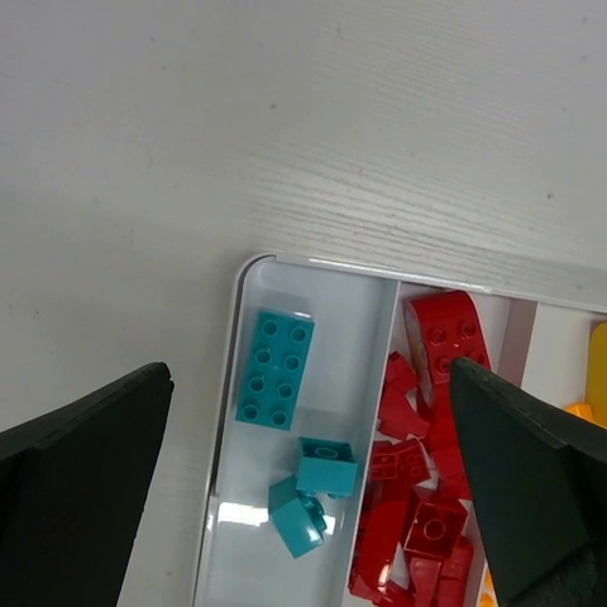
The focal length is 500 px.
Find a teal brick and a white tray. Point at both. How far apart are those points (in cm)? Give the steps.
Teal brick: at (282, 335), depth ≈ 27.5 cm
White tray: at (535, 338), depth ≈ 31.1 cm
Gap in the image plane ≈ 15.5 cm
Depth gap = 31.1 - 27.5 = 3.6 cm
Distance = sqrt(gap in the image plane^2 + depth gap^2) = sqrt(15.5^2 + 3.6^2) = 15.9 cm
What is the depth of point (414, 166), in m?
0.295
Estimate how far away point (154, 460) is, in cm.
13.7
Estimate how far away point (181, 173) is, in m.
0.286
